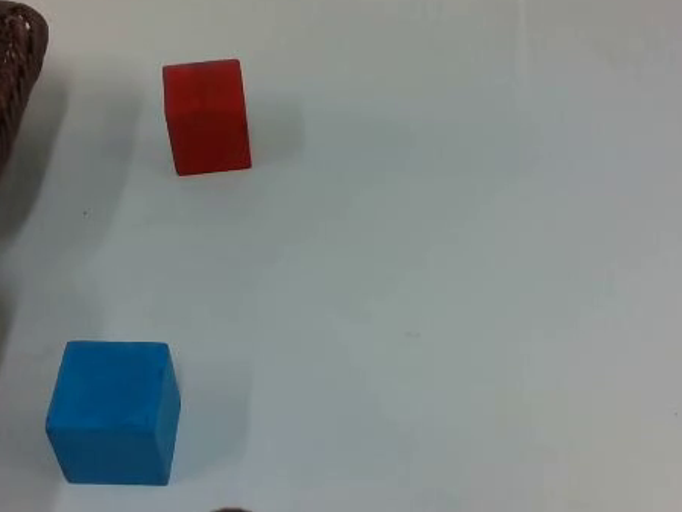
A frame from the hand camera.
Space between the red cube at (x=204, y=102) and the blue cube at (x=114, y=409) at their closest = 17.2cm
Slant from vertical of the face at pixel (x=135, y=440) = 1 deg
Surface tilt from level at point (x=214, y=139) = 88 deg
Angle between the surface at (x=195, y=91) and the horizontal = 1 deg
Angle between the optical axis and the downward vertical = 44 deg
